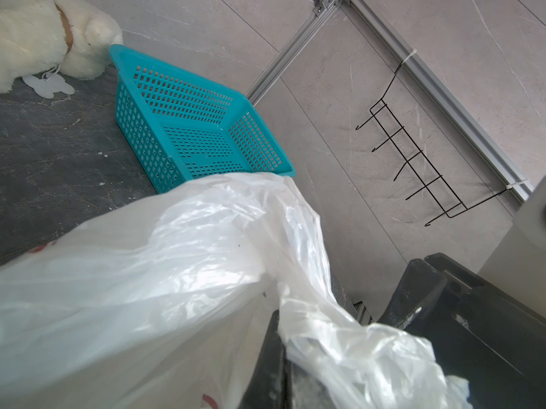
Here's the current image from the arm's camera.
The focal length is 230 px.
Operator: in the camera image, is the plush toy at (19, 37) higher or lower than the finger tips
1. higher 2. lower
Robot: 1
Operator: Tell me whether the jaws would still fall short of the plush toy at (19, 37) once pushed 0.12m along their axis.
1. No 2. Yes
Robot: 2
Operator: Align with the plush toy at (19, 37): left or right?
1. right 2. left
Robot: 2
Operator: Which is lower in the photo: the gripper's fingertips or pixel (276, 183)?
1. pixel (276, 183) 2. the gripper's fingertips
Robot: 2
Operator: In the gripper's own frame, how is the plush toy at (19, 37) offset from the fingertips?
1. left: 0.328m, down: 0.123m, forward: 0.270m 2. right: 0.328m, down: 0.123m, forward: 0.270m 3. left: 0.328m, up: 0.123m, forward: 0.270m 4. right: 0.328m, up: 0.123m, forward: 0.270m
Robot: 3
